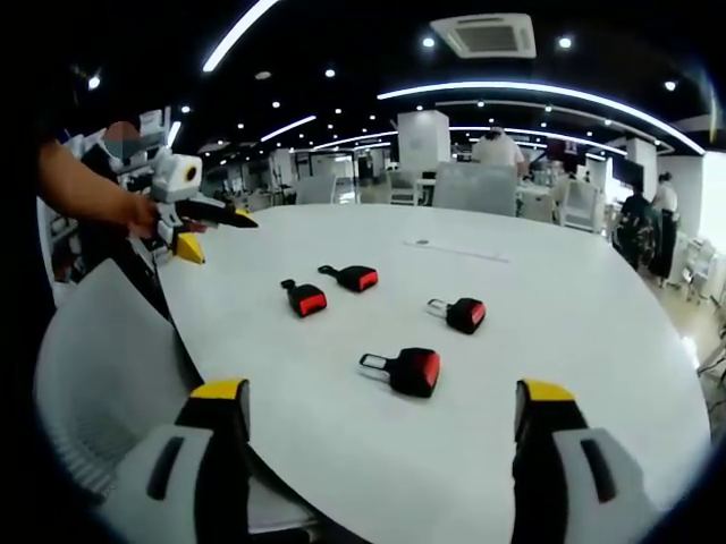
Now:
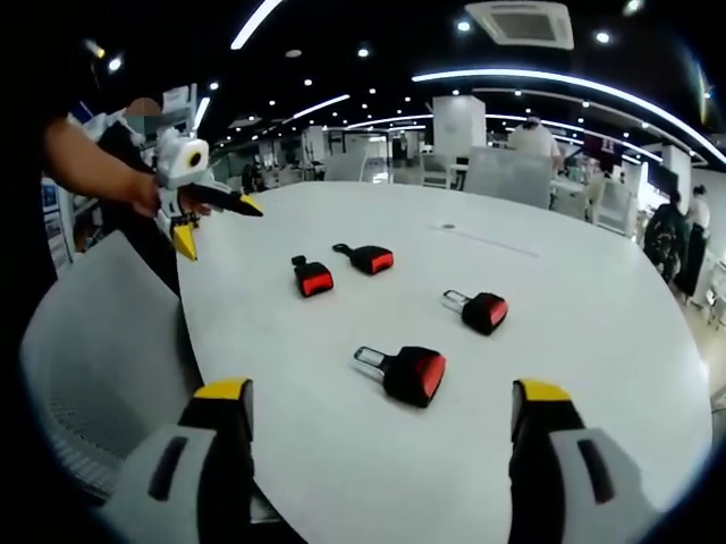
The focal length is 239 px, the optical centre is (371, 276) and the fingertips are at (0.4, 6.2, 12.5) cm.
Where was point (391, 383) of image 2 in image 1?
[397, 381]
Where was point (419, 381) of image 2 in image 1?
[421, 376]
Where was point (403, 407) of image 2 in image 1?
[409, 400]
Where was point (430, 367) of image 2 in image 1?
[428, 364]
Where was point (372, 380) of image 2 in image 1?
[379, 381]
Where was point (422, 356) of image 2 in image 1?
[420, 355]
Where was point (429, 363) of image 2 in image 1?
[427, 360]
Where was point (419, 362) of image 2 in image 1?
[417, 360]
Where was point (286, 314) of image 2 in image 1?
[286, 334]
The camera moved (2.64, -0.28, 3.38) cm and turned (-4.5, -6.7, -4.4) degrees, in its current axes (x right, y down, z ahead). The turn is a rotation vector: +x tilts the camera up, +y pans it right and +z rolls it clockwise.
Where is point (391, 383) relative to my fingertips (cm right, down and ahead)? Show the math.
In image 1: (397, 381)
Lens distortion: small
With the camera's turn undone = (397, 381) rotated by (4.5, 6.7, 4.4) degrees = (417, 364)
Parallax in x = 417 - 391 = 26 px
Pixels from centre = 417 - 371 = 46 px
Depth = (focal length × move right - pixels from centre × move ahead) / parallax = (239 × 2.64 - 46 × 3.38) / 26 = (630.96 - 155.48) / 26 = 475.48 / 26 = 18.3 cm
Right of the camera ≈ 1.7 cm
Down from the camera ≈ 8.8 cm
From the fingertips = (right, down, depth) - fingertips = (1.7, 8.8, 18.3) - (0.4, 6.2, 12.5) = (1.3, 2.6, 5.8) cm
Between the fingers? no
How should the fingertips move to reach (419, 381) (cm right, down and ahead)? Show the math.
In image 1: (421, 376)
Lens distortion: small
With the camera's turn undone = (421, 376) rotated by (4.5, 6.7, 4.4) degrees = (442, 362)
Parallax in x = 442 - 419 = 23 px
Pixels from centre = 442 - 371 = 71 px
Depth = (focal length × move right - pixels from centre × move ahead) / parallax = (239 × 2.64 - 71 × 3.38) / 23 = (630.96 - 239.98) / 23 = 390.98 / 23 = 17.0 cm
Right of the camera ≈ 3.7 cm
Down from the camera ≈ 8.1 cm
From the fingertips = (right, down, depth) - fingertips = (3.7, 8.1, 17.0) - (0.4, 6.2, 12.5) = (3.3, 1.9, 4.5) cm
Between the fingers? no
